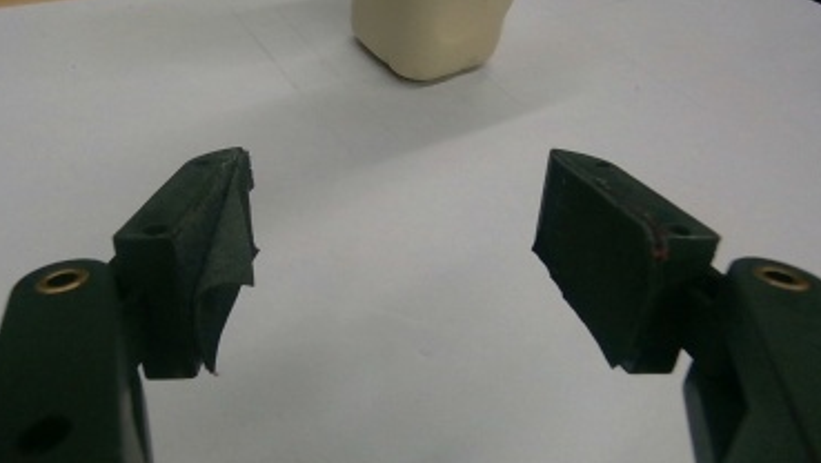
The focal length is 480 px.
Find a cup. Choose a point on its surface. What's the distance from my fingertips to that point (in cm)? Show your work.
Where the fingertips would meet: at (393, 193), depth ≈ 10.8 cm
Cup: at (434, 5), depth ≈ 26.1 cm
Ahead = object depth − fingertip depth = 26.1 − 10.8 = 15.3 cm
Right of the fingertips ≈ 2.9 cm
Down from the fingertips ≈ -10.8 cm
Total distance = √(ahead² + right² + down²) = √(15.3² + 2.9² + (-10.8)²) = 19.0 cm
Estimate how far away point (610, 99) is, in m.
0.325
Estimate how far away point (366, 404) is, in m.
0.176
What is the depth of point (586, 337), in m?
0.204
